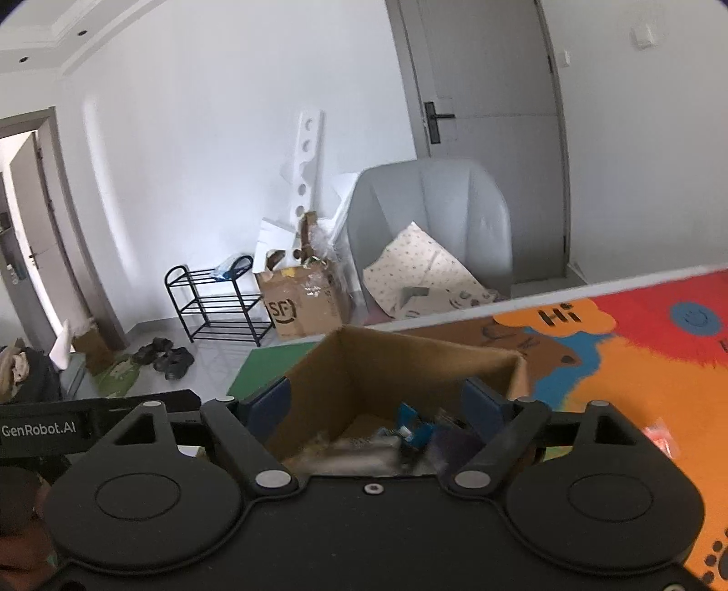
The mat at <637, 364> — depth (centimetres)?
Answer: 28.6 cm or so.
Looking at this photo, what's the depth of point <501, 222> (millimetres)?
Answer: It's about 883 mm away.
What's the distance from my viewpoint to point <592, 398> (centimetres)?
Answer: 27.0 cm.
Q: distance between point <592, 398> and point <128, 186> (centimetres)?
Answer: 254.2 cm or so.
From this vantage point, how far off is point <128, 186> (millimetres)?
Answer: It's roughly 1756 mm from the lens.
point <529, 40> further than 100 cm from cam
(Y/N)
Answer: Y
